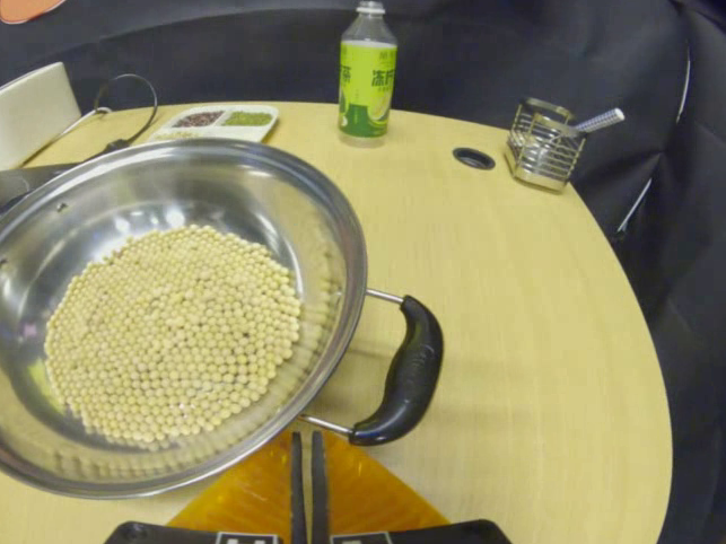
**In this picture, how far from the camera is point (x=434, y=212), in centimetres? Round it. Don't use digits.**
thirty-three centimetres

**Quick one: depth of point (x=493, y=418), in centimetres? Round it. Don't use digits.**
nineteen centimetres

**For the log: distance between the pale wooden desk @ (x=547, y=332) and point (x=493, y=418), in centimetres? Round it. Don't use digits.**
nine centimetres

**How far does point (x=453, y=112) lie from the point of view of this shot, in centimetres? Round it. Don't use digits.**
sixty-three centimetres

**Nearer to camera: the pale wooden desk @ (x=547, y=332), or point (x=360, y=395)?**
point (x=360, y=395)

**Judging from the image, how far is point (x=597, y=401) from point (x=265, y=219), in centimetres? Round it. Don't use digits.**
twenty-seven centimetres

